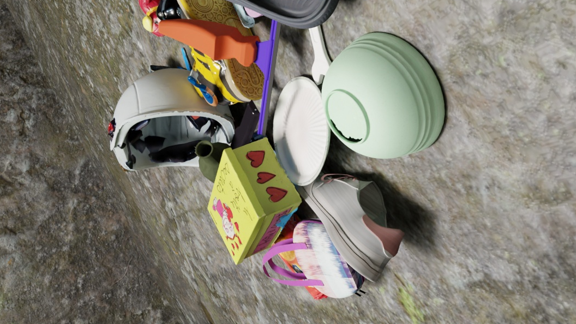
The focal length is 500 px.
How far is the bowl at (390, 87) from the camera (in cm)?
57.1
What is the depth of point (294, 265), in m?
0.853
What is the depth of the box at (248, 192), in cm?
80.4
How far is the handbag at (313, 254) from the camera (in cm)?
80.6
